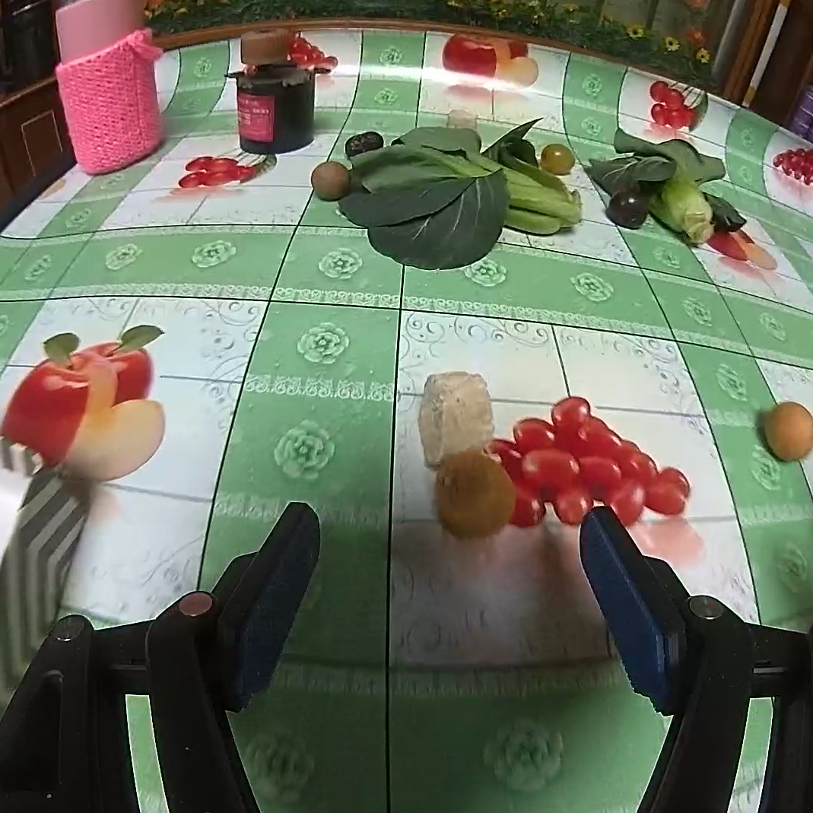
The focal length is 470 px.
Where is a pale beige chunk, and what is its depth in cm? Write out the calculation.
Position in the image: (457, 417)
Endpoints: (447, 372), (461, 452)
Span in pixels = √((461 - 447)² + (452 - 372)²) = 81 px
True span ≈ 2.6 cm
Depth = focal length × true span / span in pixels = 470 × 2.6 / 81 = 15.1 cm
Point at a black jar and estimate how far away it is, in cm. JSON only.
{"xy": [276, 110], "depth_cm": 25.6}
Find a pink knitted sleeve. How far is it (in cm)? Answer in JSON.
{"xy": [107, 94], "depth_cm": 20.7}
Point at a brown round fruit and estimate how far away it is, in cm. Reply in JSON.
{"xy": [475, 495], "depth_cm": 13.2}
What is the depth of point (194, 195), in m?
0.24
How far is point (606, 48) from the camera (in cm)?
90.2
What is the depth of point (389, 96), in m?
0.36
